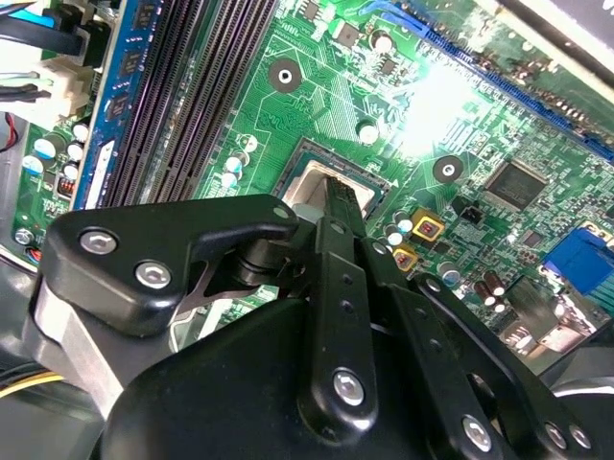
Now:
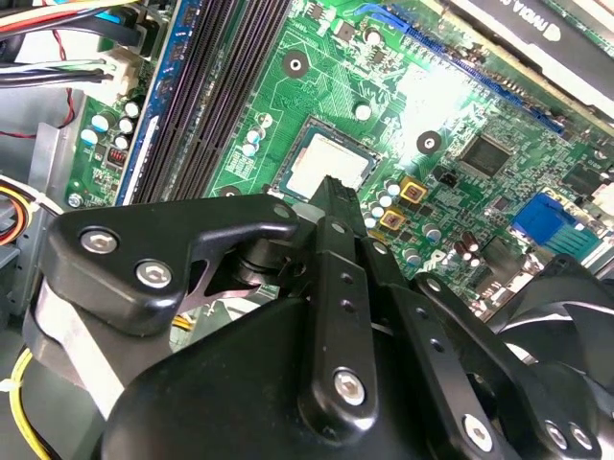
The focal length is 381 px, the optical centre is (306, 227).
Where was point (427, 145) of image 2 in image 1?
[446, 172]
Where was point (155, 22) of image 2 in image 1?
[105, 24]
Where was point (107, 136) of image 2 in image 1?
[58, 162]
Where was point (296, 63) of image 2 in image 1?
[286, 74]
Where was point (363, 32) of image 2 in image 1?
[369, 36]
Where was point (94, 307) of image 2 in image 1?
on the gripper
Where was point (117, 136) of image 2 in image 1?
[67, 164]
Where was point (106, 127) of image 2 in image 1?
[52, 153]
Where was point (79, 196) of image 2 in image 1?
[28, 232]
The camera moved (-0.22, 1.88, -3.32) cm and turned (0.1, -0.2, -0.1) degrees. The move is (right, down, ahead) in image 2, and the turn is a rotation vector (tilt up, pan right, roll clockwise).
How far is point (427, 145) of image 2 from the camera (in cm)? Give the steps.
Match in image 1: (446, 172)
Lens distortion: small
With the camera's turn undone = (446, 172) rotated by (-0.1, 0.2, 0.1) degrees = (448, 173)
Shift in y = 173 - 145 = 28 px
Pixels from centre = 173 - 227 = -54 px
Depth = (focal length * move down - pixels from centre * move ahead) / shift = (381 * 1.88 - (-54) * (-3.32)) / 28 = (716.28 - 179.28) / 28 = 537 / 28 = 19.2 cm
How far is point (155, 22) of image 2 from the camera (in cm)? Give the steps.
Match in image 1: (105, 24)
Lens distortion: small
With the camera's turn undone = (105, 24) rotated by (-0.1, 0.2, 0.1) degrees = (107, 25)
Shift in x = 107 - 155 = -48 px
Pixels from centre = 107 - 306 = -199 px
Depth = (focal length * move right - pixels from centre * move ahead) / shift = (381 * (-0.22) - (-199) * (-3.32)) / (-48) = (-83.82 - 660.68) / (-48) = -744.5 / (-48) = 15.5 cm
